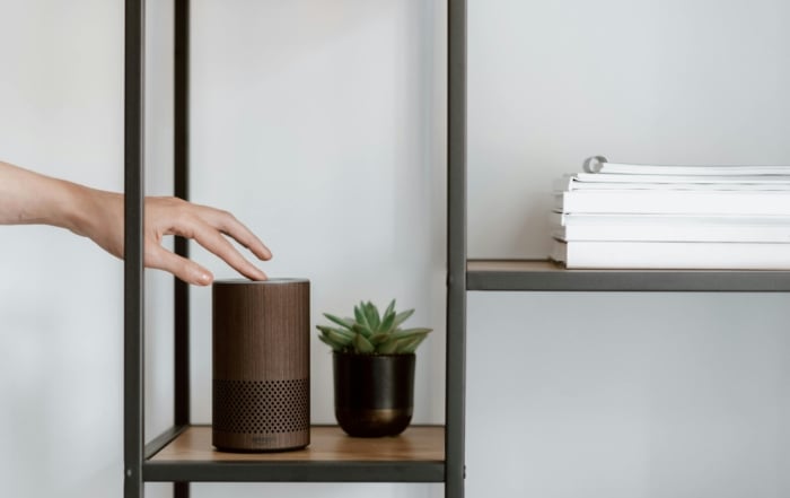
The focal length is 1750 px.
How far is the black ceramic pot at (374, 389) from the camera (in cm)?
159.7
